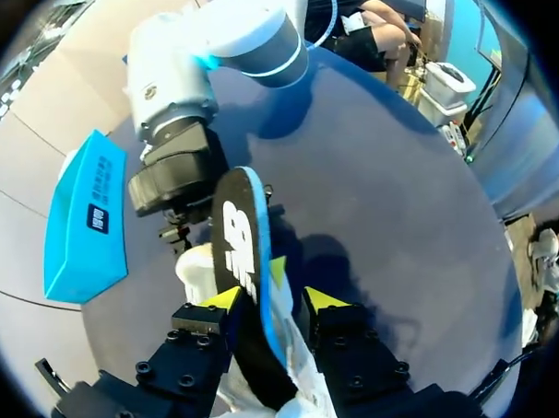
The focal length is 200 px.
### Depth reading at the point at x=371, y=83?
It's about 31.7 cm away.

### What's the depth of the point at x=366, y=278 in this frame?
About 20.4 cm from the camera.

### When you look at this photo, can you tell me which of the two, the point at x=258, y=341 or the point at x=107, y=226, is positioned farther away from the camera that took it?
The point at x=107, y=226 is farther.

### In three-dimensional space, how far apart are the point at x=371, y=83 and the point at x=366, y=278?
approx 37.9 cm

### The point at x=330, y=99 or the point at x=430, y=141: which one is nearer the camera?
The nearer one is the point at x=430, y=141.

